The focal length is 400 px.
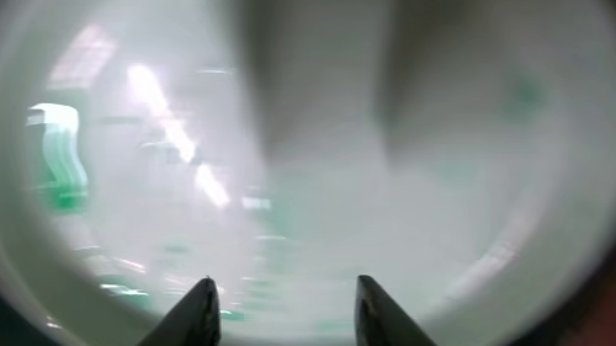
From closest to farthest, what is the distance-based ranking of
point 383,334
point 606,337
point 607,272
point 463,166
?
point 383,334 < point 463,166 < point 607,272 < point 606,337

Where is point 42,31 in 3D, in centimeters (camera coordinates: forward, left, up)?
(9.7, 6.9, 3.7)

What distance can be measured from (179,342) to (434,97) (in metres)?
0.098

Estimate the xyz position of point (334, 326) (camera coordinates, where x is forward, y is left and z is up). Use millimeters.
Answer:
(174, -11, -66)

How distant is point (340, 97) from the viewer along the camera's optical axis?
0.393 feet

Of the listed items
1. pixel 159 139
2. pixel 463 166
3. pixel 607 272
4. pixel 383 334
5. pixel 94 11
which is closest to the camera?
pixel 383 334

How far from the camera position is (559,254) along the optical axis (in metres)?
0.163

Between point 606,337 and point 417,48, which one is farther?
point 606,337

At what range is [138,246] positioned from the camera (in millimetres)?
140

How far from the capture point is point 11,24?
96mm

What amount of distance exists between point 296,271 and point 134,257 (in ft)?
0.198

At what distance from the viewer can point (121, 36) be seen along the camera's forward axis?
0.099 metres

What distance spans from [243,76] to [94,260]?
0.089m

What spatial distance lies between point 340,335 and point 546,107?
0.393 feet

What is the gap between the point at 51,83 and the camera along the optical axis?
104mm

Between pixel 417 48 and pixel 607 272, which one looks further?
pixel 607 272

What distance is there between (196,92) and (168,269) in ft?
0.235

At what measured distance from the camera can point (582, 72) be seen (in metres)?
0.132

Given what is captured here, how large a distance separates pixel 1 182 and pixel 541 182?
18.0 cm

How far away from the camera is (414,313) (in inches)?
6.77

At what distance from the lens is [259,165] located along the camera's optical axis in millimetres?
129

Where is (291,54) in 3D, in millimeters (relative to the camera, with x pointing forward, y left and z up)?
(111, 5, 33)
